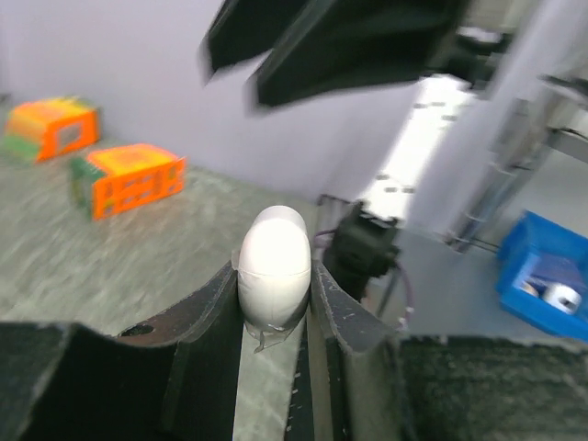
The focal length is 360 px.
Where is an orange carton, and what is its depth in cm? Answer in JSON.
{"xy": [117, 179], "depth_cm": 51.6}
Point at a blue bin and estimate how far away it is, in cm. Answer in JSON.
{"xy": [558, 323], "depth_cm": 58.6}
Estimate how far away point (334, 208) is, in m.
0.755
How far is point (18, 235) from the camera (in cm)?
46.4
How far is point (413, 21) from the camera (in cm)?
13.8
